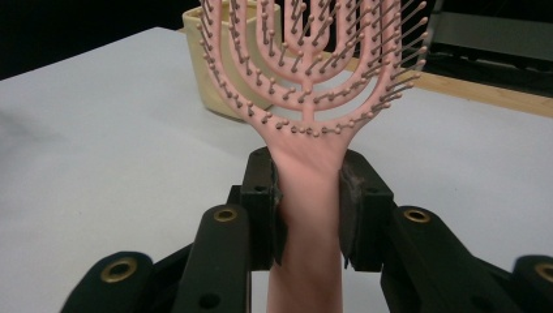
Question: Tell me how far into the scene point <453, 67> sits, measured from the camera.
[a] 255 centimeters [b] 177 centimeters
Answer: b

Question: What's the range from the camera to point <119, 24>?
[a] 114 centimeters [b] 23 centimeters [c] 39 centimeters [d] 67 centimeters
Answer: d

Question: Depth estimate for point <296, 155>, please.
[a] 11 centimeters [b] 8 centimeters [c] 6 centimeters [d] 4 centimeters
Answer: b

